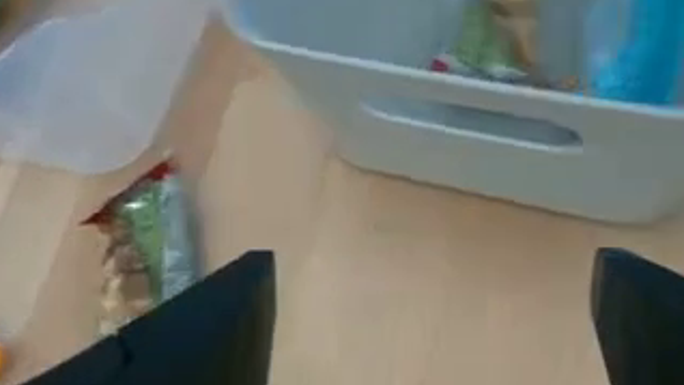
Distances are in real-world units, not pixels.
From the point at (487,155) to the point at (525,274) it is 4.5cm.
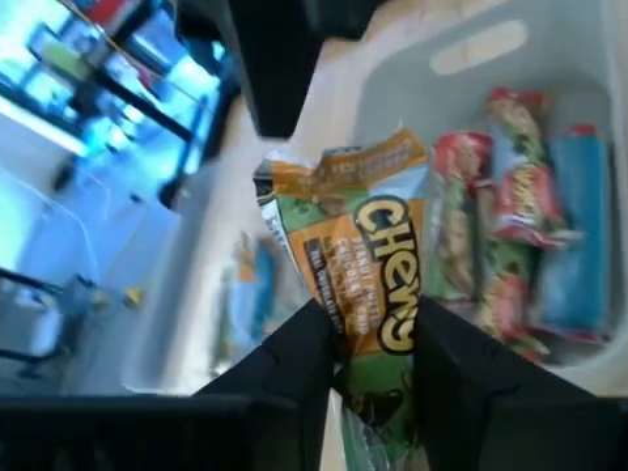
From the point at (198,267) to the point at (313,255) it is 41.0cm.
